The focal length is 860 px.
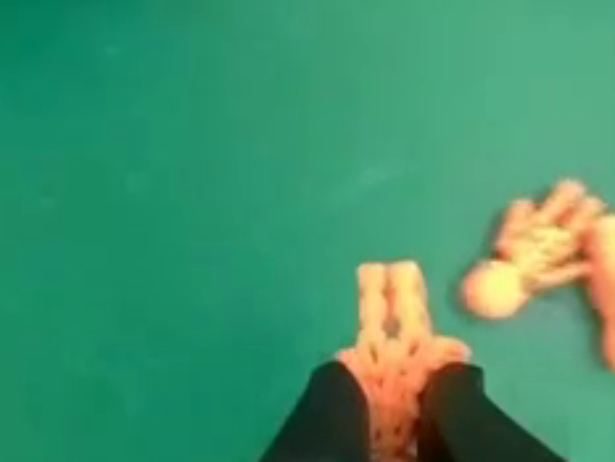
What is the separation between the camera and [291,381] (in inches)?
7.36

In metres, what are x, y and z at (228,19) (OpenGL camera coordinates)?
(-0.018, 0.048, -0.199)

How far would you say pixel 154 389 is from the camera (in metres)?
0.186

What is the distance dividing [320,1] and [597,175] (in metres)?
0.075

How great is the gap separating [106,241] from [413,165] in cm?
7.0

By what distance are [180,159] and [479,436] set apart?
0.124 m

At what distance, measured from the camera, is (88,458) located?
18.3 cm

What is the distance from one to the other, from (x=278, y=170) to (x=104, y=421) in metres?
0.067

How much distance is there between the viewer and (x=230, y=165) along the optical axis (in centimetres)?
19.4

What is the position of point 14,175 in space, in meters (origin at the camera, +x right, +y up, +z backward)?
(-0.065, 0.012, -0.193)

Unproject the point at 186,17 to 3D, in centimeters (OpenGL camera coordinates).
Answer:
(-2.8, 4.9, -19.9)

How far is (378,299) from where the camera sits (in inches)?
4.49

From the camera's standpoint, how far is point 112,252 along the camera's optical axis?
19.1cm

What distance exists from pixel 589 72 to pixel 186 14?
94 millimetres

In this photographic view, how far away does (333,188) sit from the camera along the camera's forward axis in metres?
0.193

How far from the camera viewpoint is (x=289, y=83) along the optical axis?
197 millimetres

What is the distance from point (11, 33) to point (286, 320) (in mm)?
91

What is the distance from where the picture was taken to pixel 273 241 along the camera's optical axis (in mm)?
191
